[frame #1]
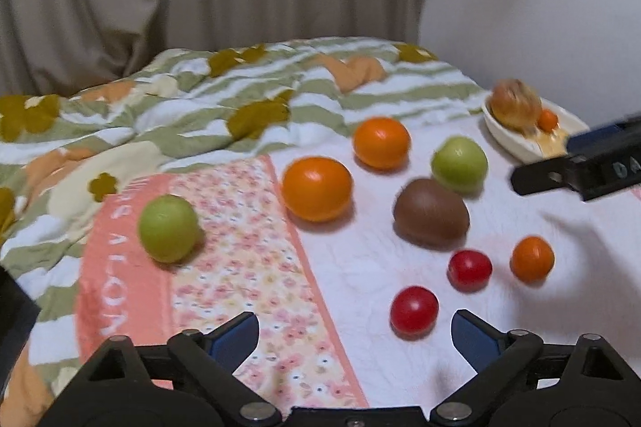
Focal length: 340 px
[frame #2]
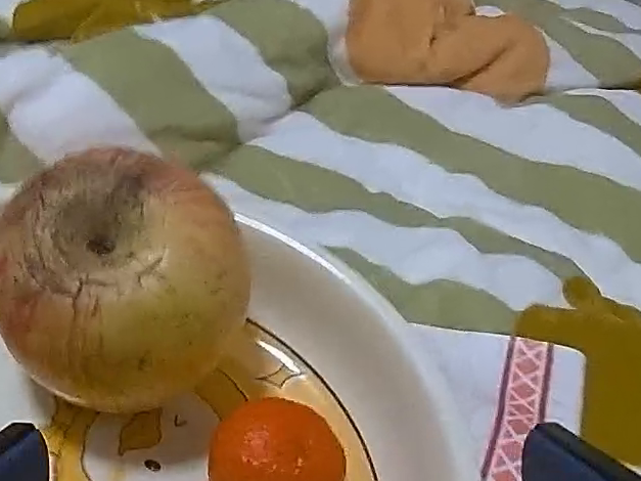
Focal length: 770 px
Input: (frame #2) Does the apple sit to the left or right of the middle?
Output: left
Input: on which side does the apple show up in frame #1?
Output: right
